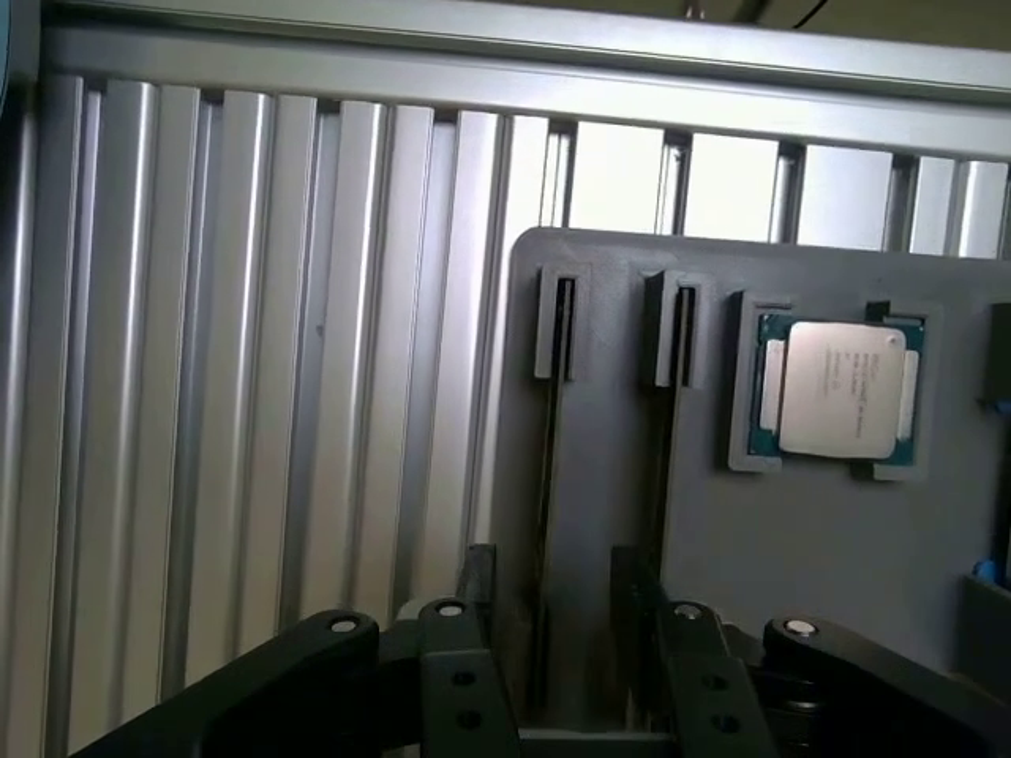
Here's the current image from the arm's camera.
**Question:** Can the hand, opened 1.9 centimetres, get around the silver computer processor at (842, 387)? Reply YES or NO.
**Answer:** NO

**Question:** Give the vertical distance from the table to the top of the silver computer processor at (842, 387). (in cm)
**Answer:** Its top is 2.0 centimetres up.

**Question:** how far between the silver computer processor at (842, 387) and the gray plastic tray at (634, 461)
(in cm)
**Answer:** roughly 6.9 centimetres

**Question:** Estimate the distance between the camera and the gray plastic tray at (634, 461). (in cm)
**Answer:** I'd say 20.6 centimetres.

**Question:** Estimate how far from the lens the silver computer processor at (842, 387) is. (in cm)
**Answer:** Roughly 19.4 centimetres from the viewpoint.

